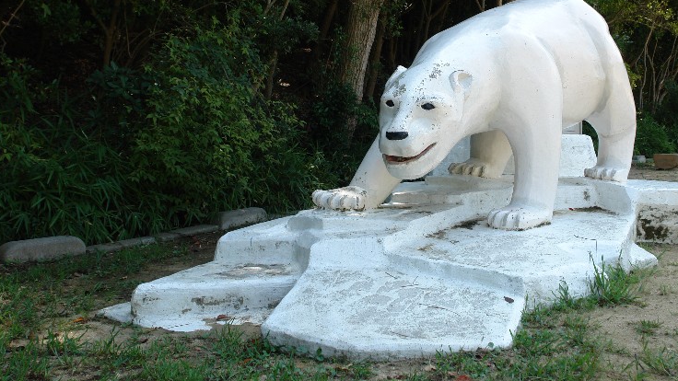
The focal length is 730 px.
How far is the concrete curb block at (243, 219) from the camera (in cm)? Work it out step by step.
Opposite edges: (218, 223), (267, 213)
True size ~ 39.9 cm
Apparent size = sqrt((267 - 218)**2 + (223 - 213)**2) = 50 px
Distance from the camera = focal length * true size / apparent size = 730 * 39.9 / 50 = 582.5 cm
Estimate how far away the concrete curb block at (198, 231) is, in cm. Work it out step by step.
Opposite edges: (175, 234), (218, 226)
True size ~ 32.8 cm
Apparent size = sqrt((218 - 175)**2 + (234 - 226)**2) = 44 px
Distance from the camera = focal length * true size / apparent size = 730 * 32.8 / 44 = 544.2 cm
